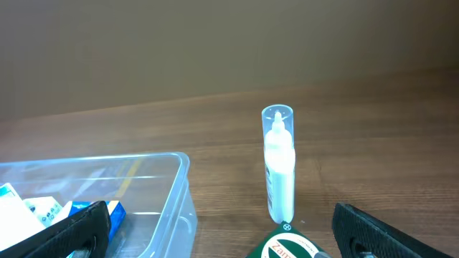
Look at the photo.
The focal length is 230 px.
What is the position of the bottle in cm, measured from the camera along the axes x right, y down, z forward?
(4.6, -1.3, 21.2)

